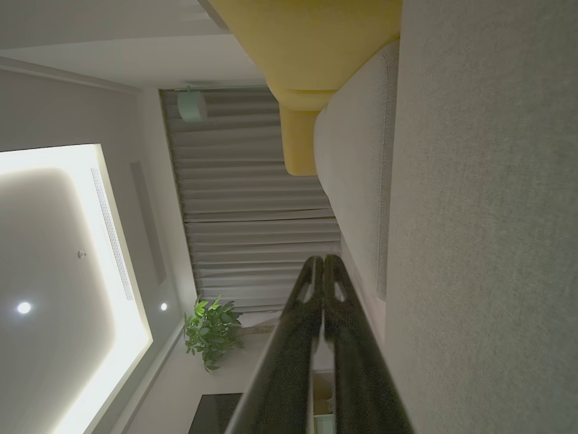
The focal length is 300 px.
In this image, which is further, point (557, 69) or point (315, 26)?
point (315, 26)

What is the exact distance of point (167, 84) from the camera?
10.910 feet

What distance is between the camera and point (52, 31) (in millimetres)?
1719

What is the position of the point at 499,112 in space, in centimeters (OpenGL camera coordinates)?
(12.0, 6.0, -16.1)

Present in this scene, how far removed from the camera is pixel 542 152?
0.130m

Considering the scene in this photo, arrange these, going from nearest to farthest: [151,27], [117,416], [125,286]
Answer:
[151,27], [117,416], [125,286]

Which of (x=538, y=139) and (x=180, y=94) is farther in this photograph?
(x=180, y=94)

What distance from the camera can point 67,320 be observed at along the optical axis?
252.0 centimetres

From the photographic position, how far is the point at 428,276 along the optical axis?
24.8 centimetres

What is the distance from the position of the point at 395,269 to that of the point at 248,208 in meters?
3.647

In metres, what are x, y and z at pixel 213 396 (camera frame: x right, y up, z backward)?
(-0.758, -1.791, -2.912)

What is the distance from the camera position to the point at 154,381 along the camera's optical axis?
3.239 m

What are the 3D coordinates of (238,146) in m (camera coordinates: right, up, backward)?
(-0.603, 0.838, -3.750)

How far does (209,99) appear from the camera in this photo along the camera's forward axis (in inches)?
143.08

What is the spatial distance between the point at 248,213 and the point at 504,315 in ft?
12.677

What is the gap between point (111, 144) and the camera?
3.163m

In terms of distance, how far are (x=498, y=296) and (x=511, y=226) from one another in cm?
4.2

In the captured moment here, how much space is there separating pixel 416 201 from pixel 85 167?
319.5 centimetres

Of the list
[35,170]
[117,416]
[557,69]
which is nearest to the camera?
[557,69]

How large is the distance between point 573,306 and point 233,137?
382.3 cm

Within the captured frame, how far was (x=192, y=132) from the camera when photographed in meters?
3.751

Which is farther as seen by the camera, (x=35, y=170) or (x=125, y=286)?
(x=125, y=286)

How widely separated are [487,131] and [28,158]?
2.881 meters
